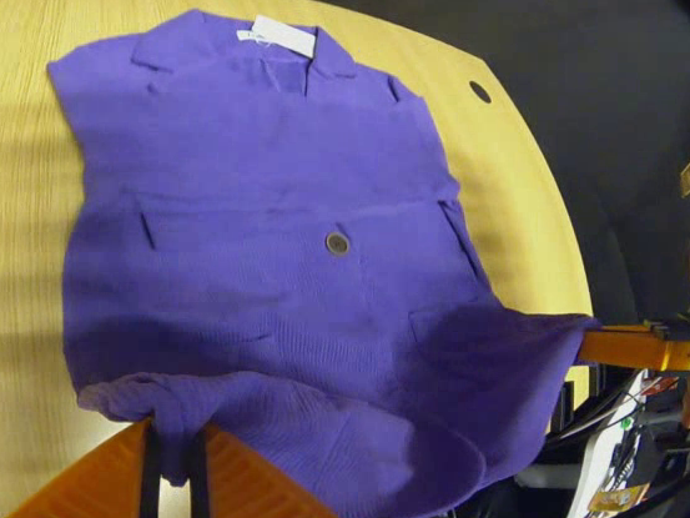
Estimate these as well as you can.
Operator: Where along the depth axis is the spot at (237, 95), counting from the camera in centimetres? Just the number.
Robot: 37.1
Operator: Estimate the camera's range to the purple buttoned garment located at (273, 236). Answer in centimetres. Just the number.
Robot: 33.0
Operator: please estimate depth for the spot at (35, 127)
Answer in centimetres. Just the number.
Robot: 25.6
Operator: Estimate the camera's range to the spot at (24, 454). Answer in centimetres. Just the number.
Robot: 17.4
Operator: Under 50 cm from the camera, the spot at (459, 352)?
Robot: Yes.
